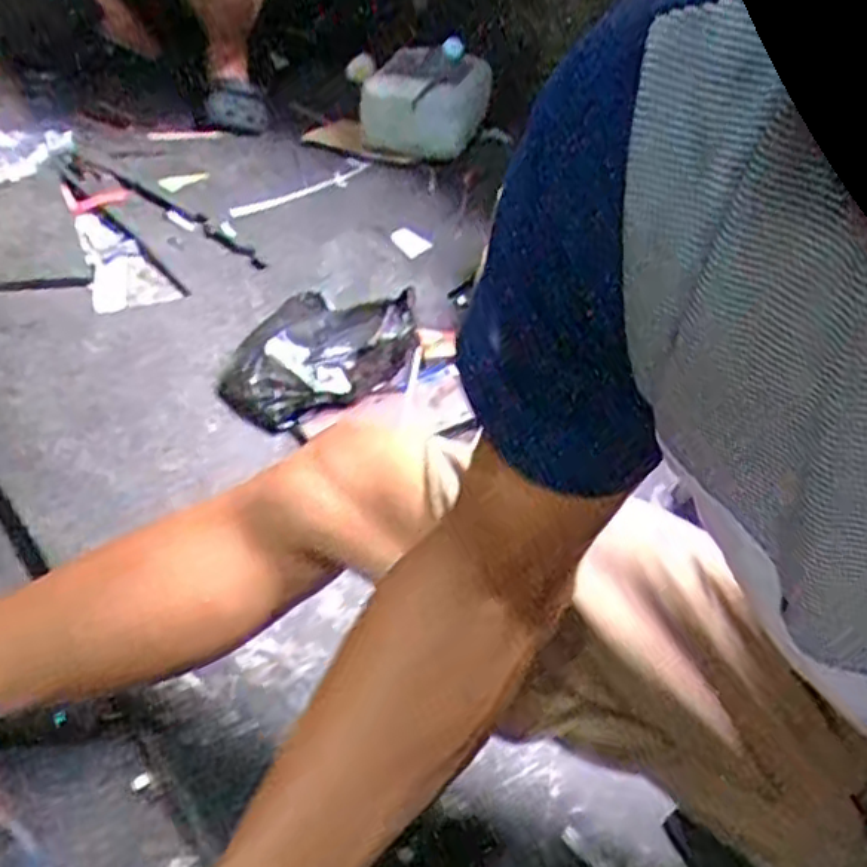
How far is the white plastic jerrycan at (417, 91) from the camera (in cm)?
139.5
